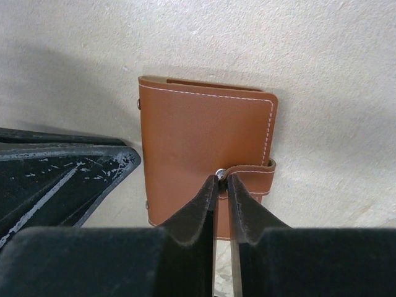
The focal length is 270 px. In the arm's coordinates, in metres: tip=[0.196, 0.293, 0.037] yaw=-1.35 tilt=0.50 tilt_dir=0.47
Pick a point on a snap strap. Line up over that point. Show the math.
Snap strap: at (254, 173)
Where the gripper would land: (225, 170)
Error right in the image ≈ 0.017 m
Error up in the image ≈ -0.001 m
Image right, in the arm's axes = (cos(yaw), sin(yaw)) = (cos(-1.35), sin(-1.35)) = (0.219, -0.976)
Image up, in the arm's axes = (-sin(yaw), cos(yaw)) = (0.976, 0.219)
Move = error right × image right + error up × image up = 0.017 × (0.219, -0.976) + (-0.001) × (0.976, 0.219) = (0.003, -0.017) m
Goal = tip + move = (0.196, 0.293) + (0.003, -0.017) = (0.199, 0.276) m
Length of the move = √(0.003² + (-0.017)²) = 0.017 m
Lined up to begin with (within 0.02 m)? 0.017 < 0.02, so yes
